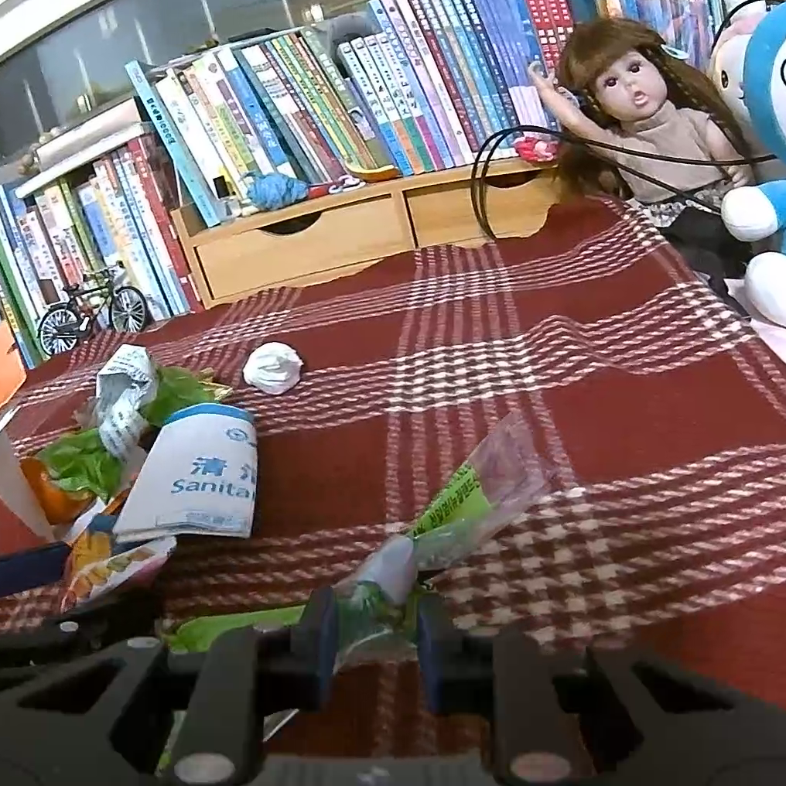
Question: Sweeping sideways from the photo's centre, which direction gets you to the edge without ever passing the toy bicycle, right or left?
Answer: right

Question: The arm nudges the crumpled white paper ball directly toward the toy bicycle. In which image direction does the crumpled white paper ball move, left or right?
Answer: left

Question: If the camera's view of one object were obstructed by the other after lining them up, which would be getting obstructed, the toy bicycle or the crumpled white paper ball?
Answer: the toy bicycle

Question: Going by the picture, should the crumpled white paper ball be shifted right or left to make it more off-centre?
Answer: left

